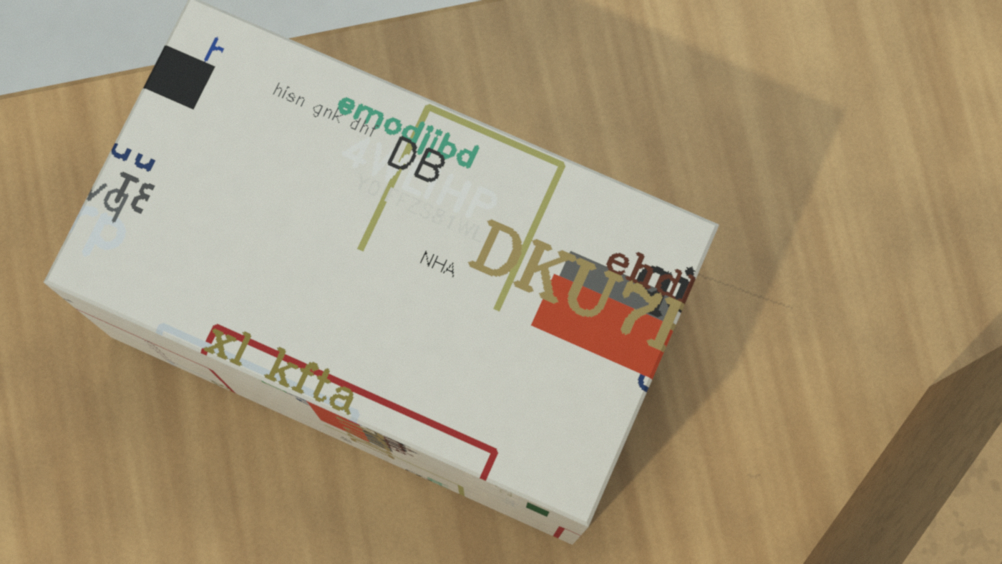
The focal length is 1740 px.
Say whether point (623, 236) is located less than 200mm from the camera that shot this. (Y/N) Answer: N
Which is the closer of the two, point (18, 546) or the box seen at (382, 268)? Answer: box seen at (382, 268)
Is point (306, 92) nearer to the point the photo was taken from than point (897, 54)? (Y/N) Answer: Y
